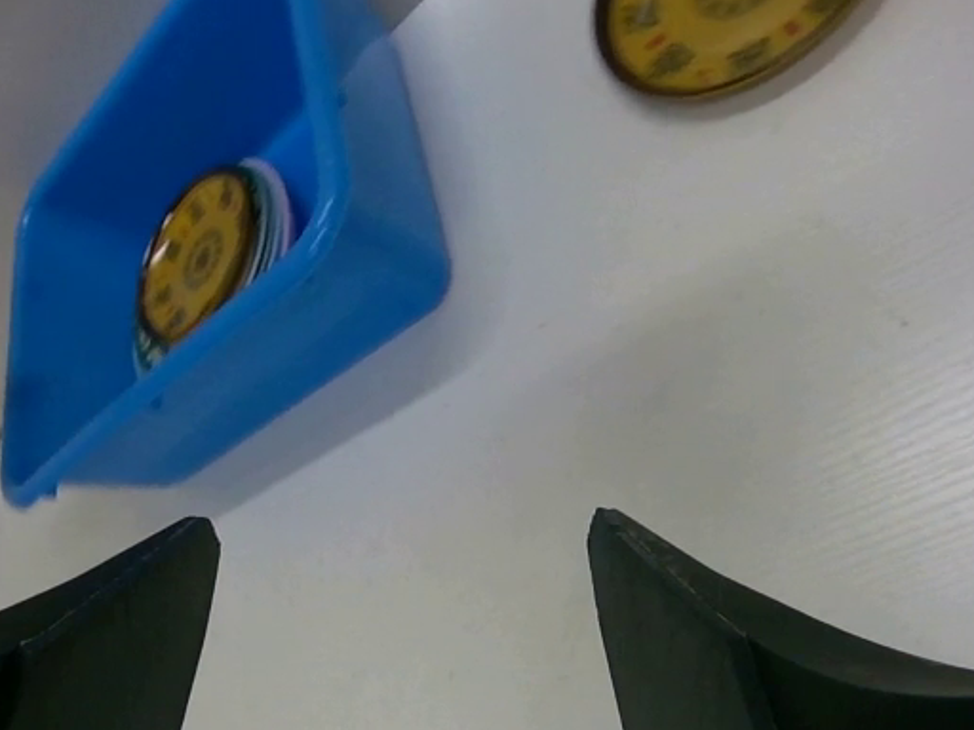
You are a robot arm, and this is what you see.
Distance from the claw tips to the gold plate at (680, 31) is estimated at 33.9 cm.
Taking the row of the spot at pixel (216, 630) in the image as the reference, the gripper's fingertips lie above it.
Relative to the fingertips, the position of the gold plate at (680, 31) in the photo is higher.
